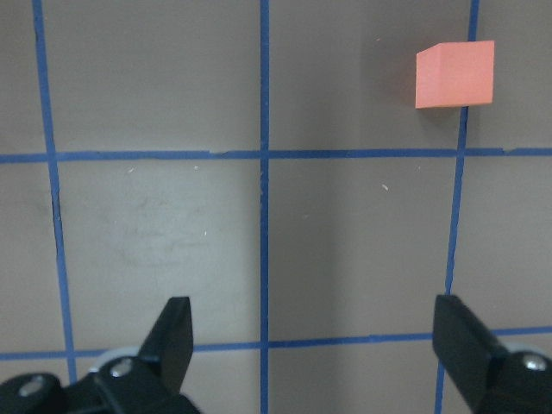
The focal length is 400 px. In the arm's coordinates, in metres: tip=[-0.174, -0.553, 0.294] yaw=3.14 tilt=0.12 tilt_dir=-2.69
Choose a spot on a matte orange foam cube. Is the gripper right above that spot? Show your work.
Matte orange foam cube: pixel (454, 71)
Going straight down, the gripper lands at: (269, 197)
Offset right in the image: about 0.189 m
Offset up in the image: about 0.133 m
Image right, in the arm's axes = (cos(yaw), sin(yaw)) = (cos(3.14), sin(3.14)) = (-1.000, 0.002)
Image up, in the arm's axes = (-sin(yaw), cos(yaw)) = (-0.002, -1.000)
Move = offset right * image right + offset up * image up = 0.189 * (-1.000, 0.002) + 0.133 * (-0.002, -1.000) = (-0.189, -0.133) m
Goal = tip + move = (-0.174, -0.553) + (-0.189, -0.133) = (-0.363, -0.686) m
Distance to move = sqrt((-0.189)^2 + (-0.133)^2) = 0.231 m
Lined up (within 0.02 m)? 0.231 >= 0.02, so no
